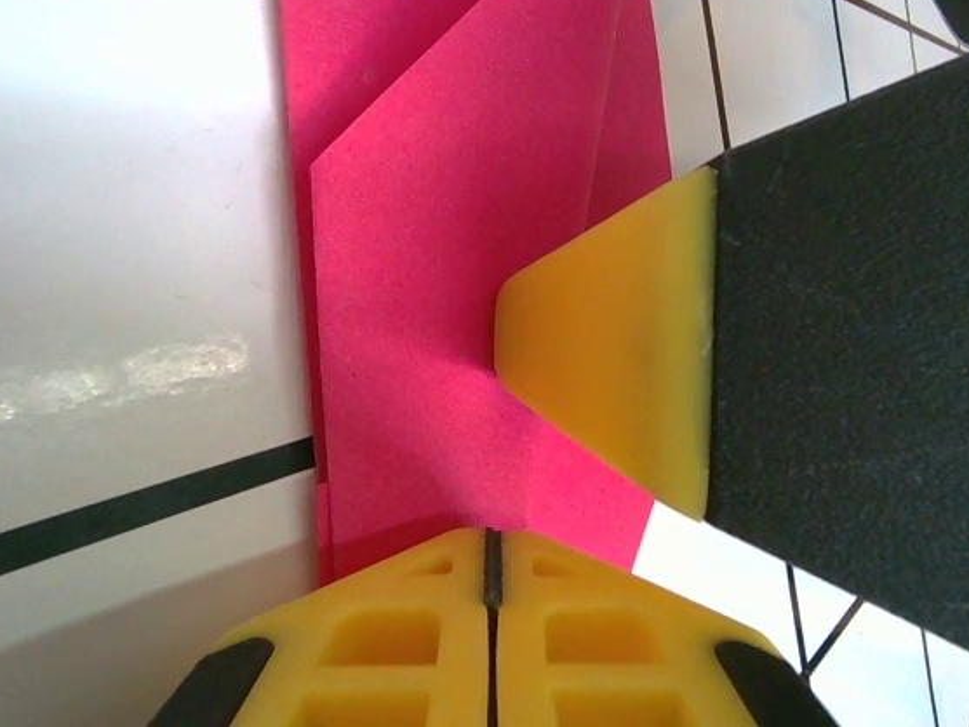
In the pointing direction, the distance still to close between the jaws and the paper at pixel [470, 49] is 4 cm.
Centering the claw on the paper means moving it 0 cm to the left and 6 cm up.
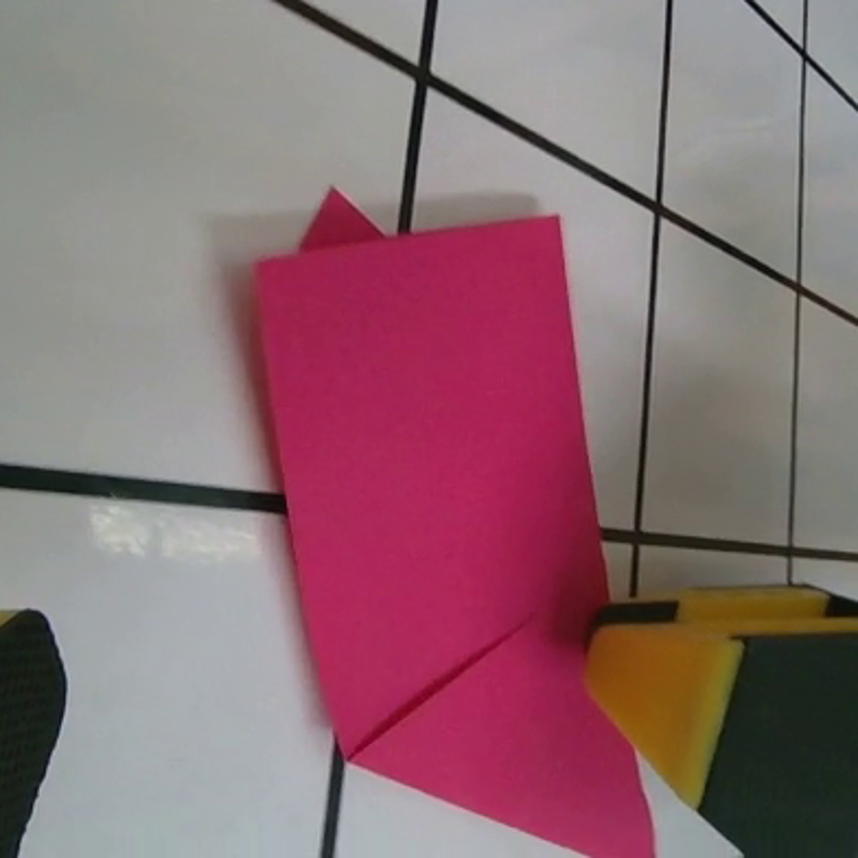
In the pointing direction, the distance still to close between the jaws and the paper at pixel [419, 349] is 10 cm.
